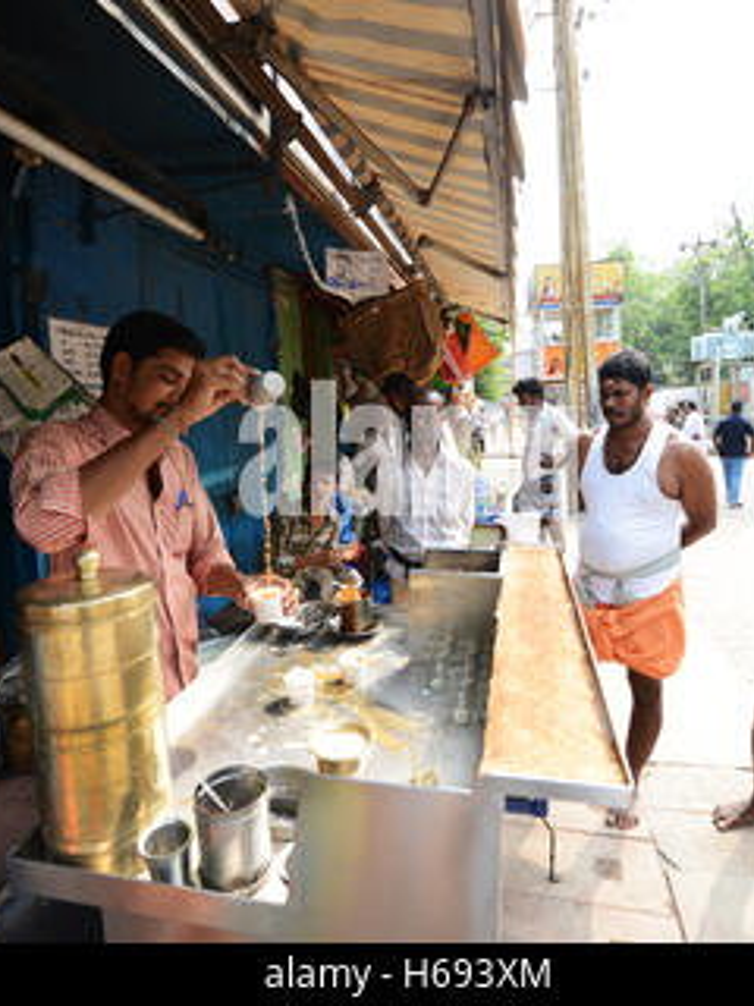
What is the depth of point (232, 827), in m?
1.252
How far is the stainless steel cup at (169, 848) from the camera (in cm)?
124.2
